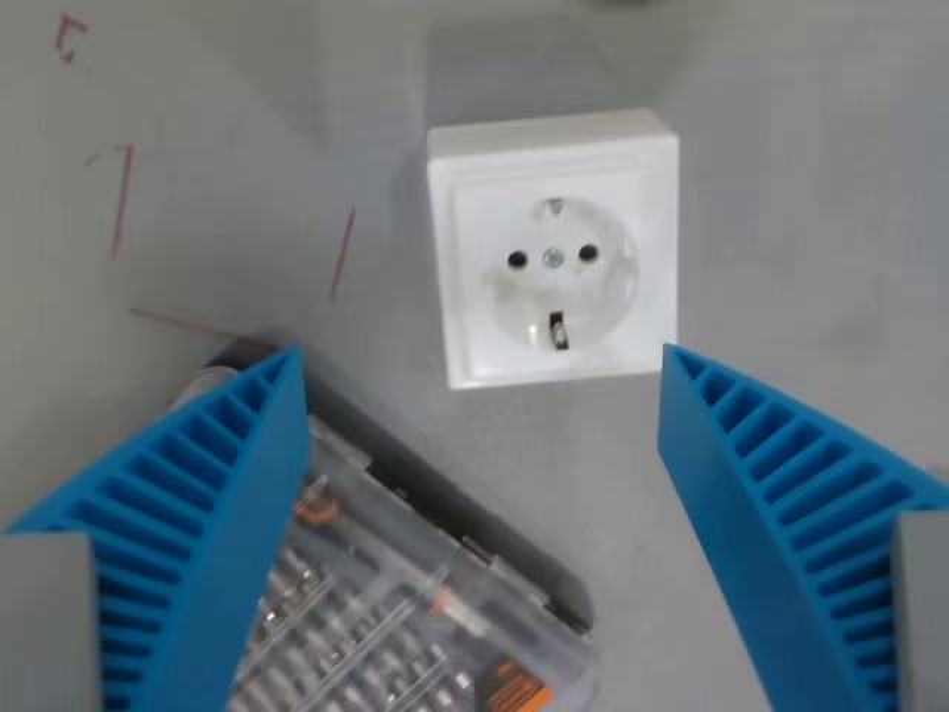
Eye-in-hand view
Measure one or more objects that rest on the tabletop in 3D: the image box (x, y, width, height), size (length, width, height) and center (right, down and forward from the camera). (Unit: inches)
- white power socket: [429, 111, 249, 278], [2.4, 2.3, 1.9], [0.8, -1.3, 9.7] in

